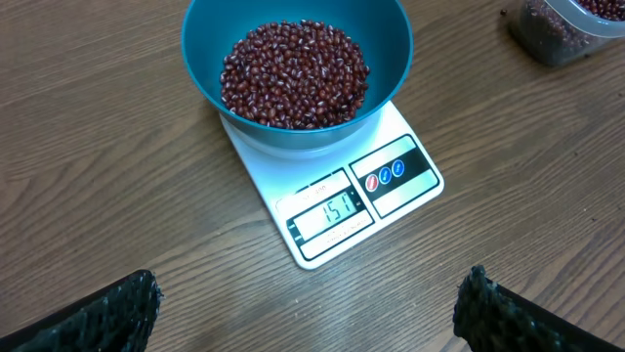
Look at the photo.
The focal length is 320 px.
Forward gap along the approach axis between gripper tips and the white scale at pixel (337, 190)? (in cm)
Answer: Around 17.0cm
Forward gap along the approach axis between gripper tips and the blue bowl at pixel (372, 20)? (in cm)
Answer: Around 23.1cm
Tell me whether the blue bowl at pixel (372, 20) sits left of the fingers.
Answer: No
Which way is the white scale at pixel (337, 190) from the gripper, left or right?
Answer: Right
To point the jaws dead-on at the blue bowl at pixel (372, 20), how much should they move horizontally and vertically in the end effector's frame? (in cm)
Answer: 5.1cm to the right, then 7.4cm up
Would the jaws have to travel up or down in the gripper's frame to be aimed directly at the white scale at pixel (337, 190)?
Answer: Down
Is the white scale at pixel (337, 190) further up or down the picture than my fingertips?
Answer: Up
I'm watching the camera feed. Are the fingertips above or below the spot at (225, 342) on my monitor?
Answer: Above
